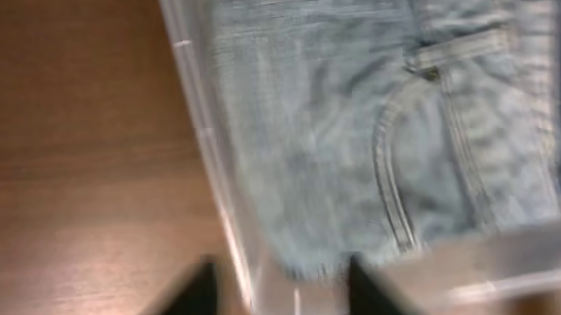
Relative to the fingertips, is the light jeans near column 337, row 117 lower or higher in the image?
The light jeans near column 337, row 117 is higher in the image.
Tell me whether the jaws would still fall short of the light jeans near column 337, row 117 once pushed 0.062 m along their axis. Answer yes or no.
yes
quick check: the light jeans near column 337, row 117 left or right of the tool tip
Hmm, right.
